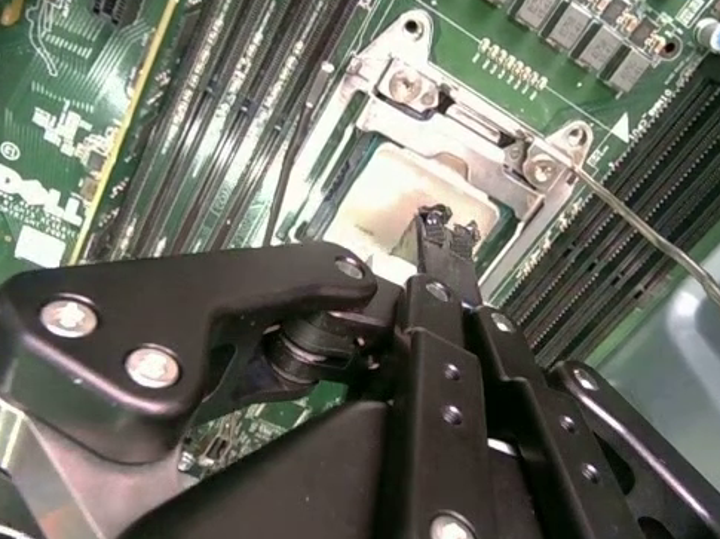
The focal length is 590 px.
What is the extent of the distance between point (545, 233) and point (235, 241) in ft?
0.317

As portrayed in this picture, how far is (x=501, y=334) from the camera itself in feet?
0.409

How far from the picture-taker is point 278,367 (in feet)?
0.367

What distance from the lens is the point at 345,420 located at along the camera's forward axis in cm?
8.4

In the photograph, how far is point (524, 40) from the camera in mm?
154

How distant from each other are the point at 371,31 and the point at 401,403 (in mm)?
106

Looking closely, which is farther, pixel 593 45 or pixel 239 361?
pixel 593 45

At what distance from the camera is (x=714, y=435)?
6.16 inches

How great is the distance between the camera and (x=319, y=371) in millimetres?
113

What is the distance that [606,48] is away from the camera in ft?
0.486

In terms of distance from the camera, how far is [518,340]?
12.6cm

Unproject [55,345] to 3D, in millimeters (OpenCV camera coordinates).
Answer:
(-34, 9, 68)

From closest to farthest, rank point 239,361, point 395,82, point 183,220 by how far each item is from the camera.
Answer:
1. point 239,361
2. point 395,82
3. point 183,220

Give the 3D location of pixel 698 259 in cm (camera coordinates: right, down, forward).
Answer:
(11.1, -0.3, 18.6)

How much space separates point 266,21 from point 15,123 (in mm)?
78

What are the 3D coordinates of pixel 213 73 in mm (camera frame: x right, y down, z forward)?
(-39, -52, 159)

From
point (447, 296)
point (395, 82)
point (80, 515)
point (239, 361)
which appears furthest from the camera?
point (395, 82)

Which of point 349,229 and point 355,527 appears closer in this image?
point 355,527

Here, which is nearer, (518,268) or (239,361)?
(239,361)

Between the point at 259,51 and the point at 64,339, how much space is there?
109 mm

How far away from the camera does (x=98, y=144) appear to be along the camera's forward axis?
0.566 ft

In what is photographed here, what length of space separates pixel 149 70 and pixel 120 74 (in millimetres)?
38

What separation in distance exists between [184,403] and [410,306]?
0.056m
